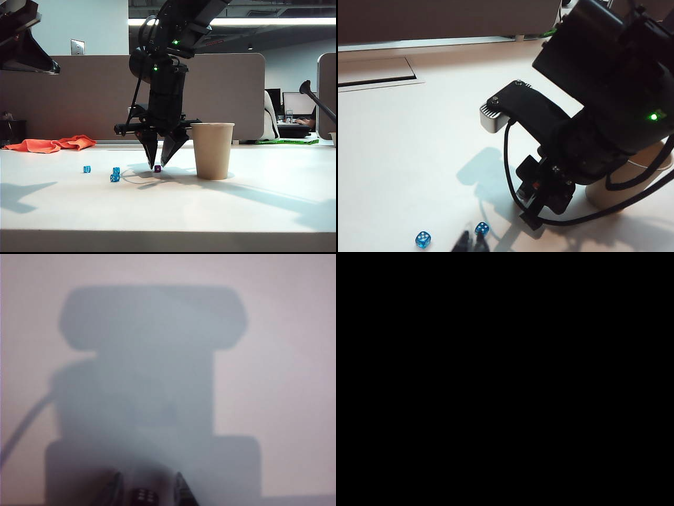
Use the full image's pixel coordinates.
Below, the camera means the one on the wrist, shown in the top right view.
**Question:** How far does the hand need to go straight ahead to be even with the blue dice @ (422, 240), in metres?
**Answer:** approximately 0.117 m

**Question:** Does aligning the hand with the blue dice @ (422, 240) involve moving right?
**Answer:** no

